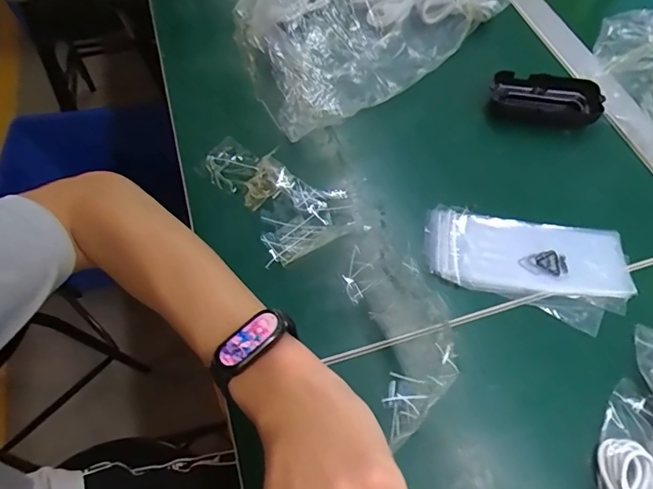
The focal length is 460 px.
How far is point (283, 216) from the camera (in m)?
0.429
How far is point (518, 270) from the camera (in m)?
0.399
